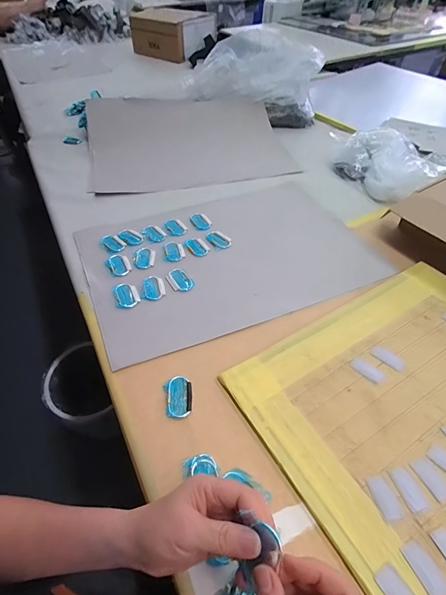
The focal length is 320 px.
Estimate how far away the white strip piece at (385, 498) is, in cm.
35.7
